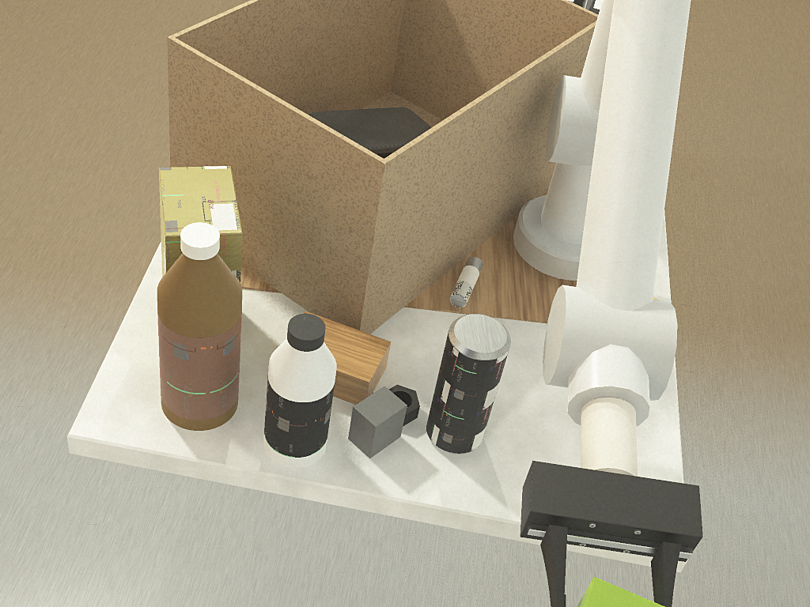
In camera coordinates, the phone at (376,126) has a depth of 1.169 m.
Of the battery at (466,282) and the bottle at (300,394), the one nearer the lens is the bottle.
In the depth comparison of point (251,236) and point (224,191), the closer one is point (224,191).
